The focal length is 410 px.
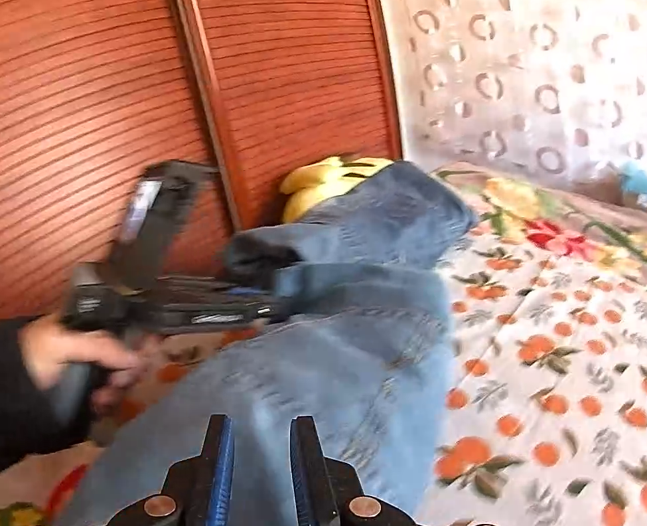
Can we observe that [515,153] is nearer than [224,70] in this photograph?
No

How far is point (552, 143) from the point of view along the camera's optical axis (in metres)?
1.90

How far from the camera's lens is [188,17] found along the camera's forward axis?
2.851 feet

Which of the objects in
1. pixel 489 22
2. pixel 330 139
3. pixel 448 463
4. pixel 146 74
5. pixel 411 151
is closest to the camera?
pixel 448 463

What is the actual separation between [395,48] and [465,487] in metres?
2.50

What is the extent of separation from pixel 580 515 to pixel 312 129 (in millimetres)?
1172

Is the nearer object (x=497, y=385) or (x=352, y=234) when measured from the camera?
(x=497, y=385)

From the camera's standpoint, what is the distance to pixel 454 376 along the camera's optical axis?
13.23 inches

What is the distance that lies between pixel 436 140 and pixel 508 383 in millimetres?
2266

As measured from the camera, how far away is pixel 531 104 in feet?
6.22

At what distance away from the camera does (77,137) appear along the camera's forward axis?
30.80 inches

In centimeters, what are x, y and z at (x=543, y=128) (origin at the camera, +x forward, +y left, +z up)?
(190.1, -113.8, 72.1)

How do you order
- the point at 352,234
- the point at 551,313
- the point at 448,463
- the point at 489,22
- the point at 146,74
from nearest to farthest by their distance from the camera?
the point at 448,463 → the point at 551,313 → the point at 352,234 → the point at 146,74 → the point at 489,22

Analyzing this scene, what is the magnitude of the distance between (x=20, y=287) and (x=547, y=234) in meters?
1.35

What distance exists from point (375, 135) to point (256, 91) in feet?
1.75

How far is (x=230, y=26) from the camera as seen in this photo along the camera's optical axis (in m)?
0.95

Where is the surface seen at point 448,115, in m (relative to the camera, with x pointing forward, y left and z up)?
(2.253, -0.722, 0.847)

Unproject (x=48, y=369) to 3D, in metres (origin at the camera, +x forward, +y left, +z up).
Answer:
(0.245, 0.191, -0.070)

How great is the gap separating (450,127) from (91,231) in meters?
2.02

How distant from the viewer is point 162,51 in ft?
2.88

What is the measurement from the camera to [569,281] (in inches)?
17.10

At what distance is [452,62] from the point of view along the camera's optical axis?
2083mm

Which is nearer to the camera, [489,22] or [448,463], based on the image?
[448,463]
